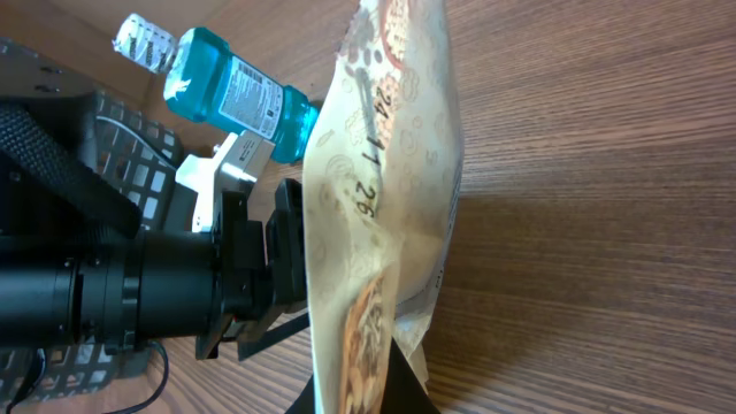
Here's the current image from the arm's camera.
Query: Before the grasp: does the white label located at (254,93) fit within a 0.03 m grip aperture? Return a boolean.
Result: False
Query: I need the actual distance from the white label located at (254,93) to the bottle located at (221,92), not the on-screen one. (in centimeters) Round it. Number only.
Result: 3
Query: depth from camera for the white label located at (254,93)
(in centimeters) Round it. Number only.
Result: 33
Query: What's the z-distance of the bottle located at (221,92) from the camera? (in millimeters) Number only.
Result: 309
